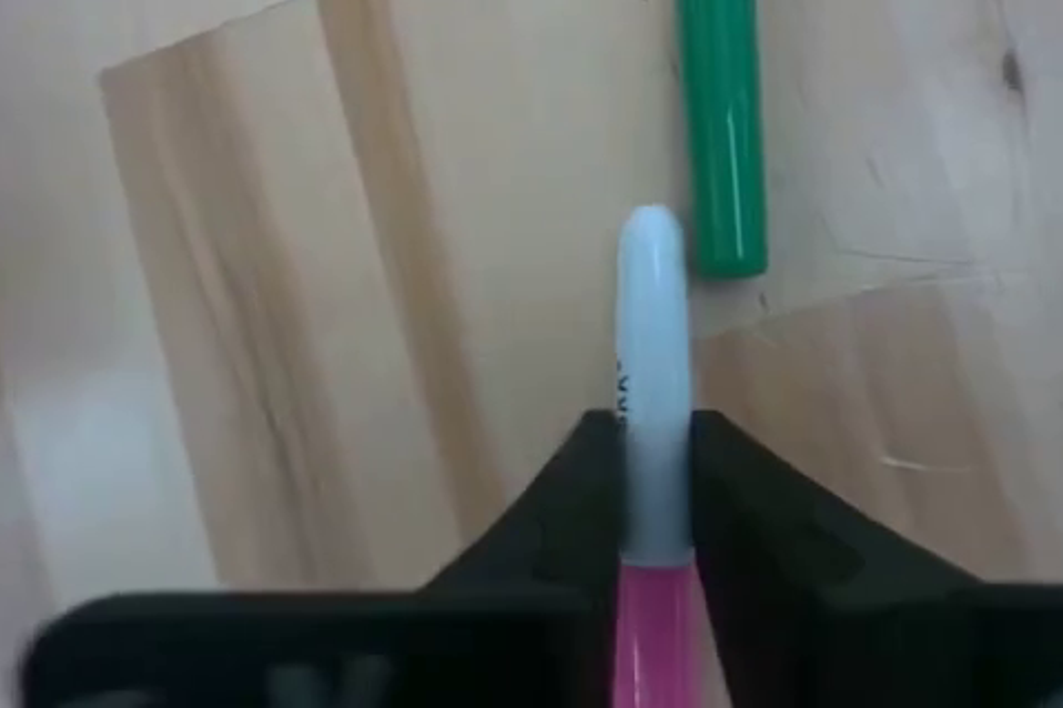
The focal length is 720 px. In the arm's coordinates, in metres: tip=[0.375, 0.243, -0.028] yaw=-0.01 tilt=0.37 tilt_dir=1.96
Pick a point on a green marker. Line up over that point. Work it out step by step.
Green marker: pixel (711, 7)
Spot straight below the gripper: (654, 437)
Offset right in the picture ≈ 0.007 m
Offset up in the picture ≈ 0.055 m
Picture right, in the arm's axes = (cos(yaw), sin(yaw)) = (cos(-0.01), sin(-0.01)) = (1.000, -0.010)
Picture up, in the arm's axes = (-sin(yaw), cos(yaw)) = (0.010, 1.000)
Move = offset right × picture right + offset up × picture up = 0.007 × (1.000, -0.010) + 0.055 × (0.010, 1.000) = (0.008, 0.055) m
New position = tip + move = (0.375, 0.243) + (0.008, 0.055) = (0.383, 0.298) m
Length of the move = √(0.008² + 0.055²) = 0.056 m
Lined up before moving (within 0.02 m)? 0.056 ≥ 0.02, so no
